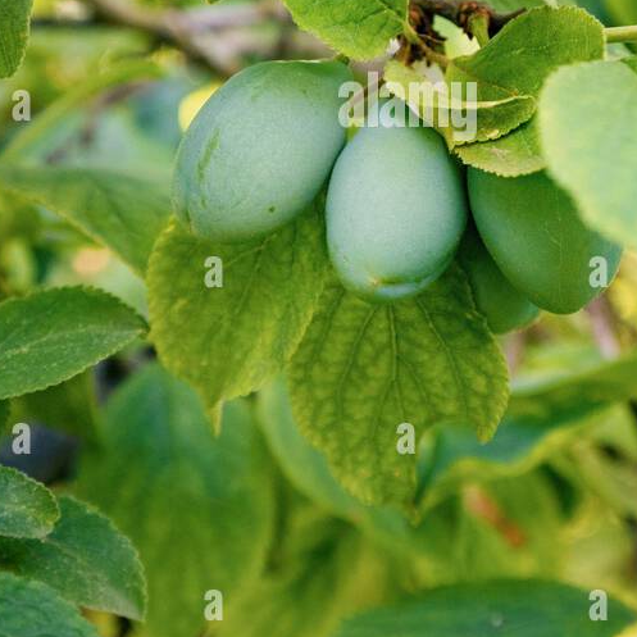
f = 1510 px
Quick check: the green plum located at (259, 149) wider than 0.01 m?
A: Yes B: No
A
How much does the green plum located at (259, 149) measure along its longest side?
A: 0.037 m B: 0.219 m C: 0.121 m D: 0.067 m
A
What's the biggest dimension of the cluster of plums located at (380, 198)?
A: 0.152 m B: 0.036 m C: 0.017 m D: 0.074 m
D
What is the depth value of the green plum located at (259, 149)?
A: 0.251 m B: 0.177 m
A
